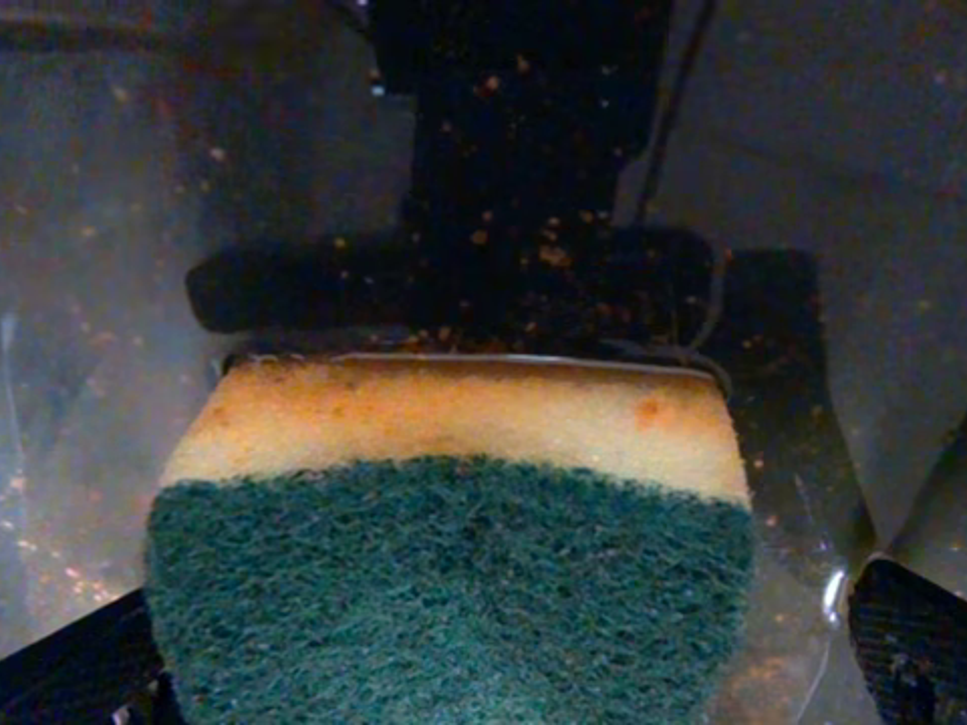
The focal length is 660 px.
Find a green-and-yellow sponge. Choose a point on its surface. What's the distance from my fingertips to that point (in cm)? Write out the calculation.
Where the fingertips would meet: pixel (536, 595), depth ≈ 9.5 cm
Green-and-yellow sponge: pixel (458, 544), depth ≈ 6.2 cm
Ahead = object depth - fingertip depth = 6.2 - 9.5 = -3.3 cm
Right of the fingertips ≈ -0.7 cm
Down from the fingertips ≈ -1.7 cm
Straight-line distance = √(ahead² + right² + down²) = √((-3.3)² + (-0.7)² + (-1.7)²) = 3.8 cm
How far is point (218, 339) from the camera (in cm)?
7.6
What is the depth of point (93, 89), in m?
0.065
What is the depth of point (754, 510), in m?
0.090
